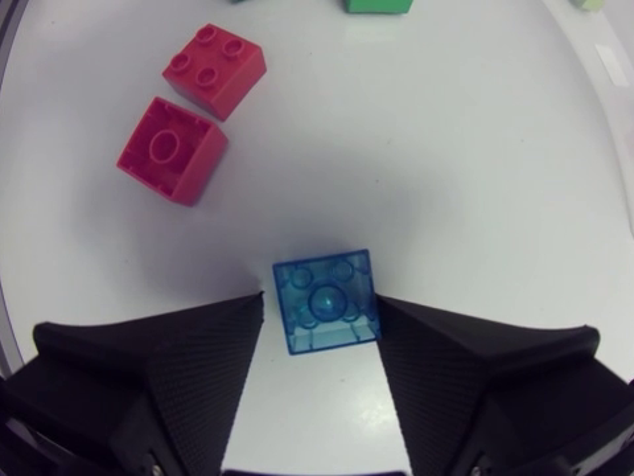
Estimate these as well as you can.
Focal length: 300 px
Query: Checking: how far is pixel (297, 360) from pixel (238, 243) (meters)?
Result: 0.054 meters
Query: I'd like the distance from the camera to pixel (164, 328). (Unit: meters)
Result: 0.067 meters
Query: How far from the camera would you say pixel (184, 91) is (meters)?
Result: 0.106 meters
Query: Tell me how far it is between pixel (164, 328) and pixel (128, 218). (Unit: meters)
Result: 0.076 meters
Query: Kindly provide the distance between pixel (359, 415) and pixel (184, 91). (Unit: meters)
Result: 0.160 meters
